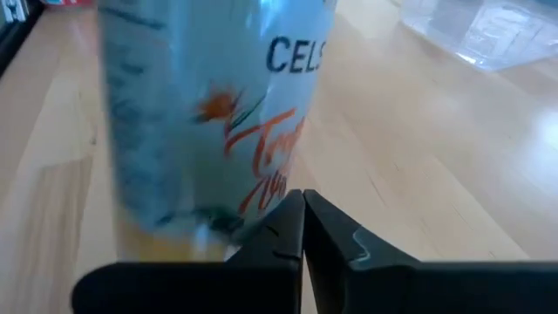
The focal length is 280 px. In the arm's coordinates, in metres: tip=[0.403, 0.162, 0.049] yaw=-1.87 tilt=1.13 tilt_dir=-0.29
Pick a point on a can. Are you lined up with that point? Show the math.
Can: at (212, 61)
Spot straight below the gripper: (300, 267)
Gap right in the image ≈ -0.024 m
Gap up in the image ≈ -0.004 m
Image right, in the arm's axes = (cos(yaw), sin(yaw)) = (cos(-1.87), sin(-1.87)) = (-0.295, -0.956)
Image up, in the arm's axes = (-sin(yaw), cos(yaw)) = (0.956, -0.295)
Move = gap right × image right + gap up × image up = -0.024 × (-0.295, -0.956) + (-0.004) × (0.956, -0.295) = (0.003, 0.024) m
New position = tip + move = (0.403, 0.162) + (0.003, 0.024) = (0.406, 0.186) m
Length of the move = √(0.003² + 0.024²) = 0.024 m
Lined up (within 0.02 m)? 0.024 ≥ 0.02, so no
